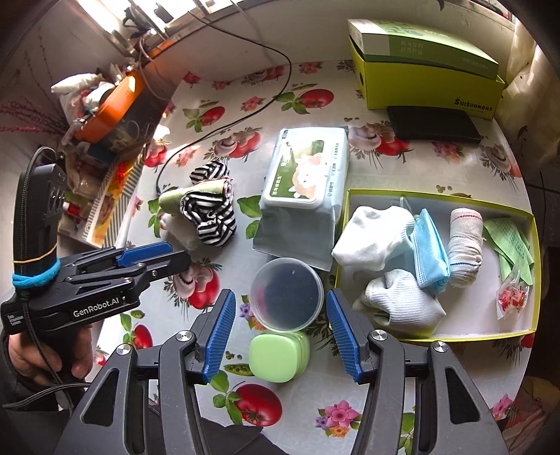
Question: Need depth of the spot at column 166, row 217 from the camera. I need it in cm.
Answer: around 33.5cm

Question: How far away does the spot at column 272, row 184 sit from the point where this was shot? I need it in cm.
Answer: around 22.5cm

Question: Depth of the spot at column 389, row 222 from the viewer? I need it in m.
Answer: around 0.183m

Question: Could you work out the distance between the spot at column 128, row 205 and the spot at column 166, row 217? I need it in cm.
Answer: around 24.3cm

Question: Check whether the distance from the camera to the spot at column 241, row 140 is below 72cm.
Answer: yes

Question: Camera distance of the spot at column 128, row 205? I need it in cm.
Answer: around 46.0cm

